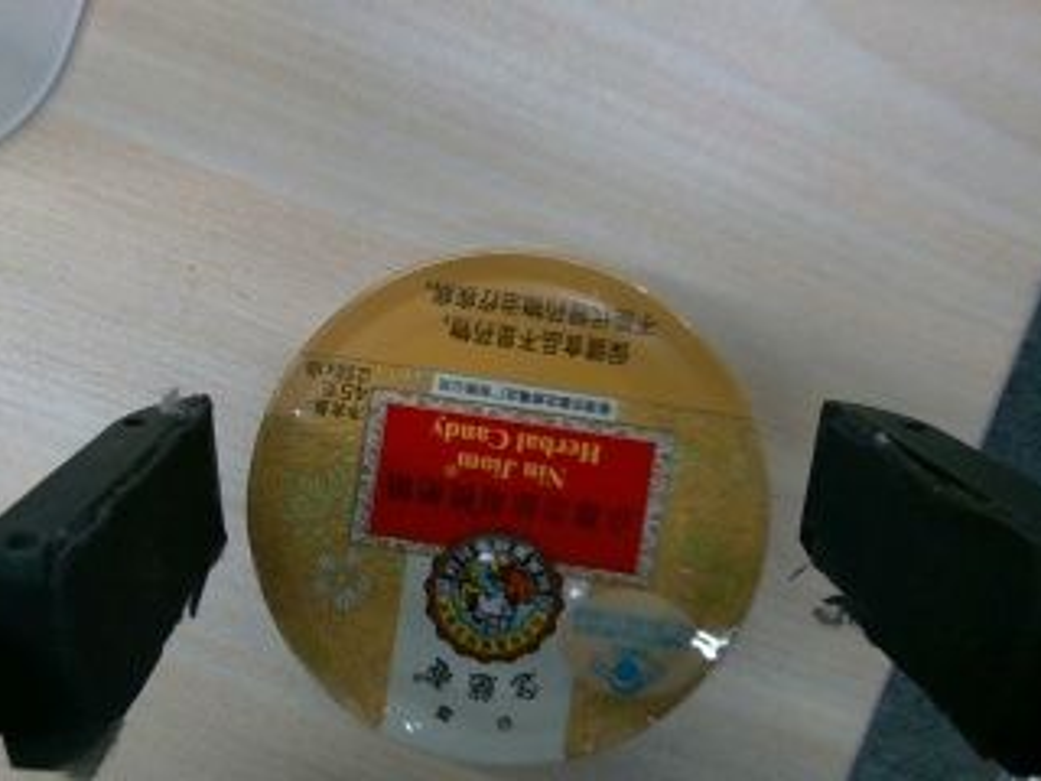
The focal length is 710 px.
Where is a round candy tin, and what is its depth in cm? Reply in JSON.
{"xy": [512, 489], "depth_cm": 9.6}
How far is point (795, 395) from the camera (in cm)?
11.7
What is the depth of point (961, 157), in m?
0.115
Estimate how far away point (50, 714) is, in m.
0.062
